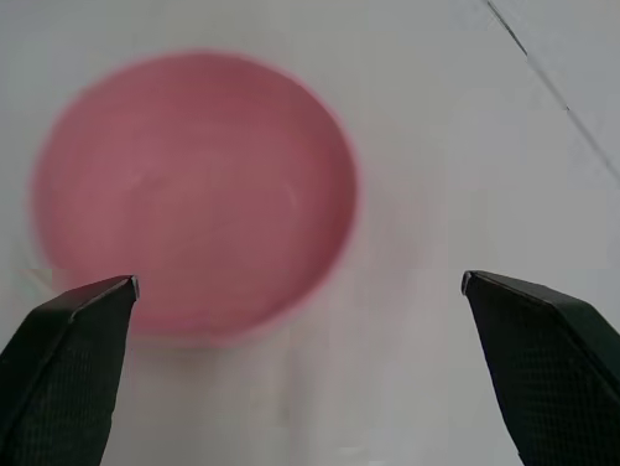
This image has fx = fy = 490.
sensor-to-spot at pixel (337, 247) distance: 24 cm
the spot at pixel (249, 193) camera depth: 25 cm
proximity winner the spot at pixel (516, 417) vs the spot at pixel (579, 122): The spot at pixel (516, 417)
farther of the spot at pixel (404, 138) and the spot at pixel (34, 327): The spot at pixel (404, 138)
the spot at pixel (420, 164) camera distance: 28 cm
